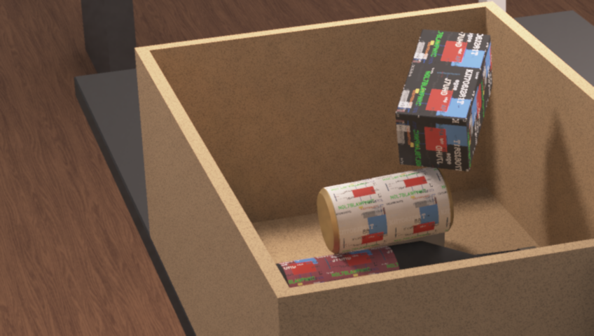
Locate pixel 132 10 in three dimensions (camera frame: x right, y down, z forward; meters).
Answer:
(-0.429, -0.409, 4.895)

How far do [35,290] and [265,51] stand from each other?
211.1 centimetres

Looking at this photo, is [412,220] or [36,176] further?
[36,176]

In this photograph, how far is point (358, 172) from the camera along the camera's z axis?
6.872 feet

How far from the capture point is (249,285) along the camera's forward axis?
1556 millimetres

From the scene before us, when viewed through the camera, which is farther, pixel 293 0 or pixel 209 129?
pixel 293 0

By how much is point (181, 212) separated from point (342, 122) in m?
0.29

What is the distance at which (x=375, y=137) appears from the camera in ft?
6.83

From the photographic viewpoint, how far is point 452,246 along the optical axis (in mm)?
2010

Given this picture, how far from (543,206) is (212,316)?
41.4 cm

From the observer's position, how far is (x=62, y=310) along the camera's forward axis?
393.1 cm

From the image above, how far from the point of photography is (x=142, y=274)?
4066 mm

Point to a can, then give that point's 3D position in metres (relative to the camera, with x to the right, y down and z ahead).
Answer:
[385, 210], at (0.085, 0.041, 1.811)

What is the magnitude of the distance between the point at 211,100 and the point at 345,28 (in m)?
0.16

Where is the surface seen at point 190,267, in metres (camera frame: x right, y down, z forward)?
(-0.104, 0.097, 1.836)

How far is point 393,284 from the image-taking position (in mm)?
1473

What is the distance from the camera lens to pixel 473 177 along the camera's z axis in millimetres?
2135

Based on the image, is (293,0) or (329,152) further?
(293,0)
